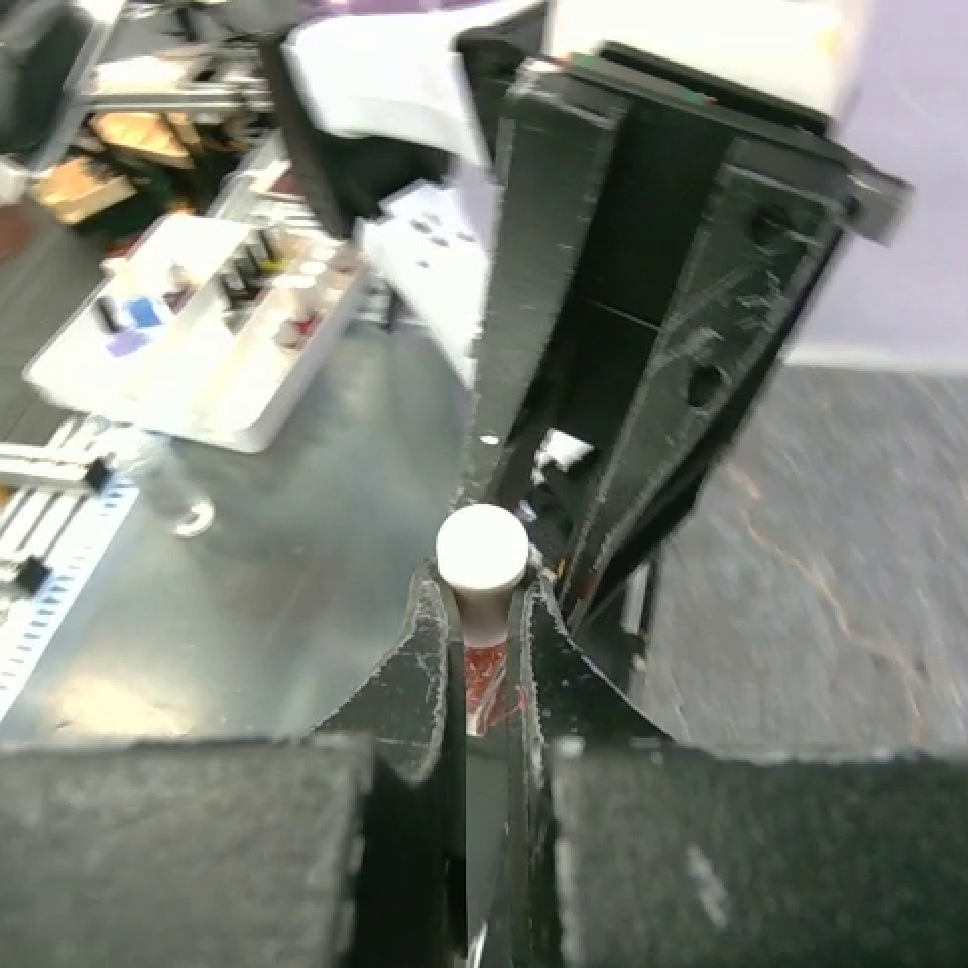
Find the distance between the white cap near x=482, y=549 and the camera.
Around 0.129 m.
